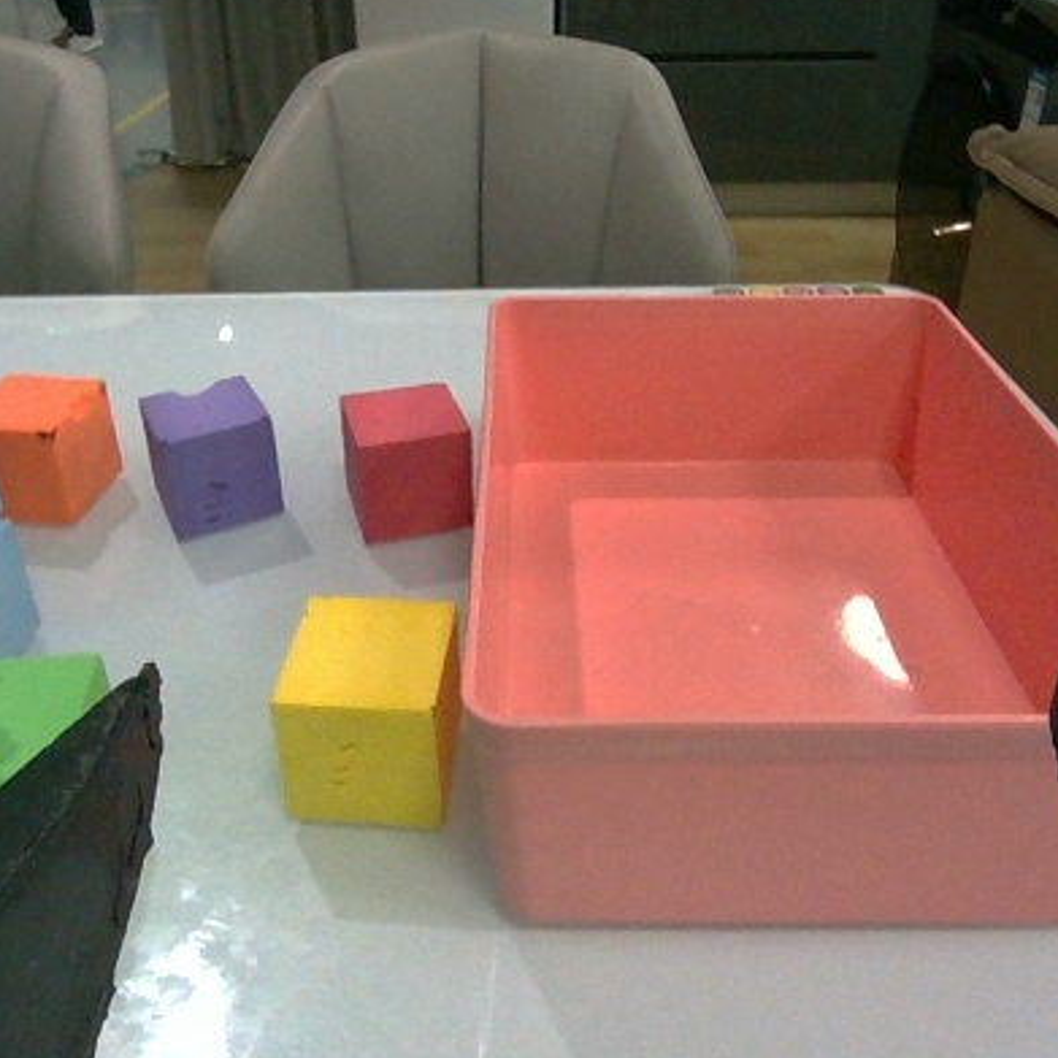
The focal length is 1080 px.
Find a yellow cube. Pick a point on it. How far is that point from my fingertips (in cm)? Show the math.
Where the fingertips would meet: pixel (559, 690), depth ≈ 10.0 cm
Yellow cube: pixel (369, 691), depth ≈ 38.5 cm
Ahead = object depth − fingertip depth = 38.5 − 10.0 = 28.5 cm
Right of the fingertips ≈ -4.6 cm
Down from the fingertips ≈ 6.4 cm
Distance = √(ahead² + right² + down²) = √(28.5² + (-4.6)² + 6.4²) = 29.6 cm
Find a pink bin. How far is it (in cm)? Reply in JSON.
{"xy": [794, 558], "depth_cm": 55.2}
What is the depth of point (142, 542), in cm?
58.3
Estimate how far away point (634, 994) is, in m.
0.35
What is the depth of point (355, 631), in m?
0.41
